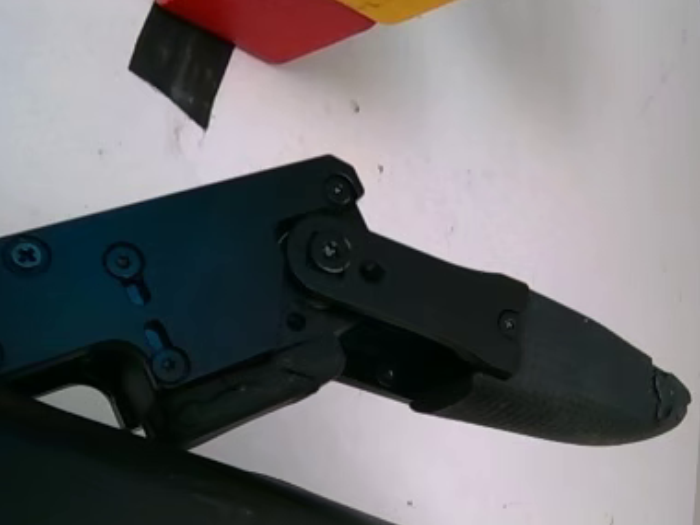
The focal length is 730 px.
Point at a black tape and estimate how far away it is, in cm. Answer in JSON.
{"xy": [177, 56], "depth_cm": 21.5}
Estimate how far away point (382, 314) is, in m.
0.089
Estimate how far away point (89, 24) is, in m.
0.193
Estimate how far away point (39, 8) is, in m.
0.182
